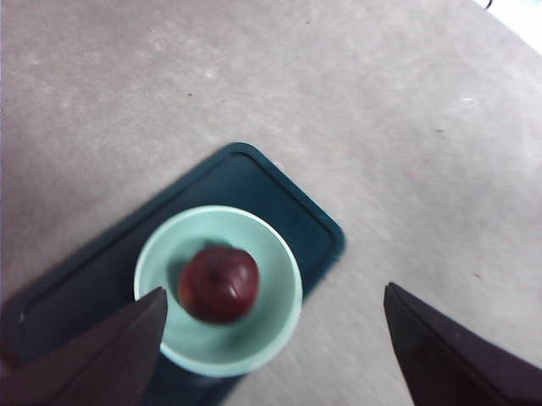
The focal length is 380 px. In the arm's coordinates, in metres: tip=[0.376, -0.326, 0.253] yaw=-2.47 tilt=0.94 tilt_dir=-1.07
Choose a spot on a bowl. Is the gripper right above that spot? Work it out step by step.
Bowl: pixel (275, 292)
Spot straight below the gripper: (215, 385)
Gap right in the image ≈ 0.042 m
Gap up in the image ≈ 0.067 m
Image right, in the arm's axes = (cos(yaw), sin(yaw)) = (cos(-2.47), sin(-2.47)) = (-0.783, -0.622)
Image up, in the arm's axes = (-sin(yaw), cos(yaw)) = (0.622, -0.783)
Move = gap right * image right + gap up * image up = 0.042 * (-0.783, -0.622) + 0.067 * (0.622, -0.783) = (0.009, -0.079) m
Target = tip + move = (0.376, -0.326) + (0.009, -0.079) = (0.385, -0.405) m
Distance to move = sqrt(0.009^2 + (-0.079)^2) = 0.080 m
Lined up (within 0.02 m)? 0.080 >= 0.02, so no
